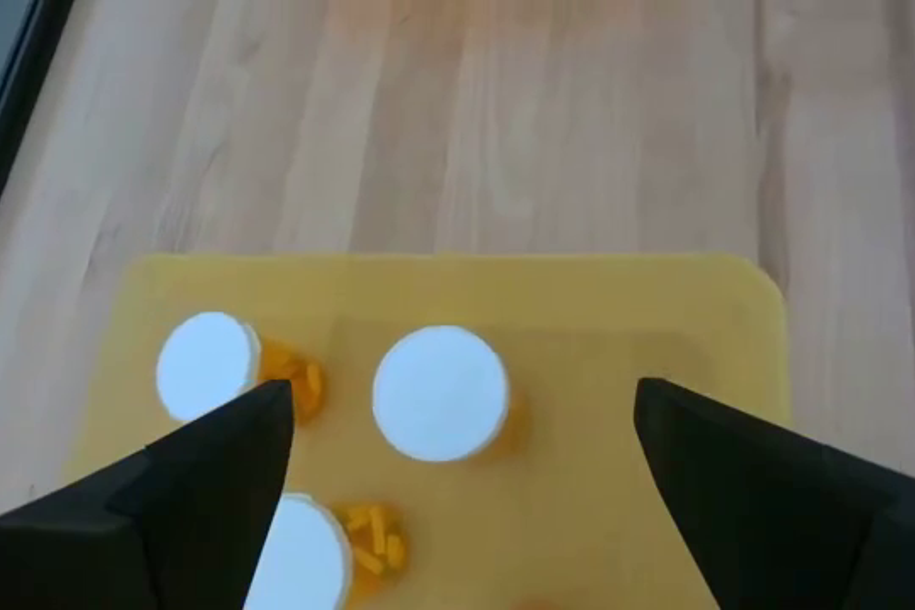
Sideways adjustment for the white cap @ (441,390)?
Left by 0.003m.
remaining fingertip advance to the yellow tray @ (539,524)?
(A) 0.047m
(B) 0.078m
B
By how much should the gripper move forward to bring its tips level with the white cap @ (441,390)?
(A) 0.060m
(B) 0.124m
A
